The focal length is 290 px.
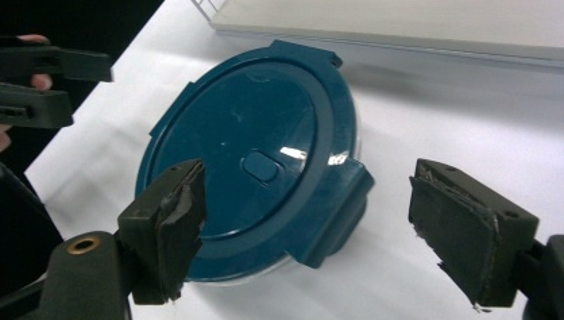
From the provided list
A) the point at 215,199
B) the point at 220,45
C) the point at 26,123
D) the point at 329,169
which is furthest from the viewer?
the point at 220,45

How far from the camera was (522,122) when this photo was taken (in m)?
0.17

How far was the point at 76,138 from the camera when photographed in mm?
416

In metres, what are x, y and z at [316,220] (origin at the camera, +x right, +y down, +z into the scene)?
(0.015, 0.026, 0.126)

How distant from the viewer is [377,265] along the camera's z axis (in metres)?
0.17

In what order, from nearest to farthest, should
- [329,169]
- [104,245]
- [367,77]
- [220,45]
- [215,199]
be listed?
1. [104,245]
2. [329,169]
3. [215,199]
4. [367,77]
5. [220,45]

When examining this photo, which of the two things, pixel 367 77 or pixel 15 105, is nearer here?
pixel 15 105

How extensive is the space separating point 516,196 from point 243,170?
0.15 meters

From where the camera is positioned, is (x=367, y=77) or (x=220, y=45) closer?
(x=367, y=77)

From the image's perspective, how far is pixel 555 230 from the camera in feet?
0.47

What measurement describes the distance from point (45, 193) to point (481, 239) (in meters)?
0.48

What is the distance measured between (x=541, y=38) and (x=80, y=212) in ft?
1.42

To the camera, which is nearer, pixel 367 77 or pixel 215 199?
pixel 215 199

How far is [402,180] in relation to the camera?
187 mm

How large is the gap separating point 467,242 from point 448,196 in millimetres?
12

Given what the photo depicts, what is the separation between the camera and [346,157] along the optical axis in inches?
5.16

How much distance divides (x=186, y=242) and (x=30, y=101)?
0.17 m

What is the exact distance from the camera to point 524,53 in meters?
0.17

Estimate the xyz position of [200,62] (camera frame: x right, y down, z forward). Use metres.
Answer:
(-0.099, -0.118, 0.355)

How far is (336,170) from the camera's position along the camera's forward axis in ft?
0.43

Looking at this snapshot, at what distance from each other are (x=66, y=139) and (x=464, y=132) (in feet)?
1.63

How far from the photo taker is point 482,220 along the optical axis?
0.218 feet

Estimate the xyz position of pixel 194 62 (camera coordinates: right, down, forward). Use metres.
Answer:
(-0.107, -0.119, 0.360)
